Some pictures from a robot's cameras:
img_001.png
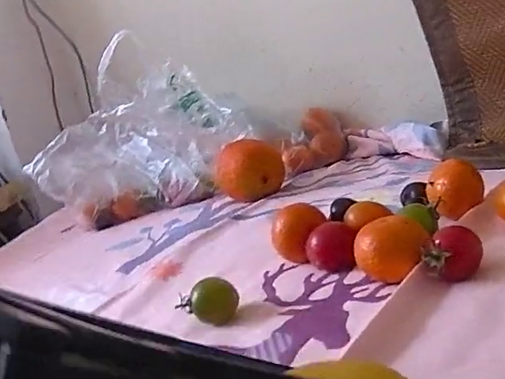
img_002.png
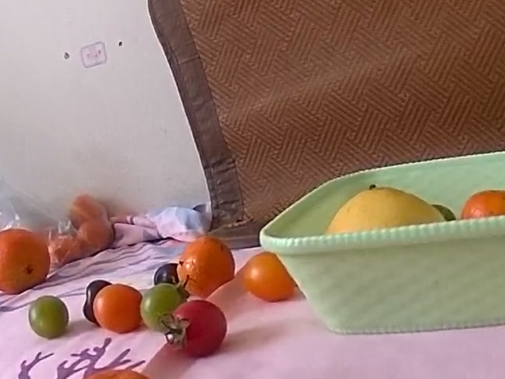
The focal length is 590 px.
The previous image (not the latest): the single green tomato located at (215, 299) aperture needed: 1.2 inches
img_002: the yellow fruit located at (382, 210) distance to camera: 10.6 inches
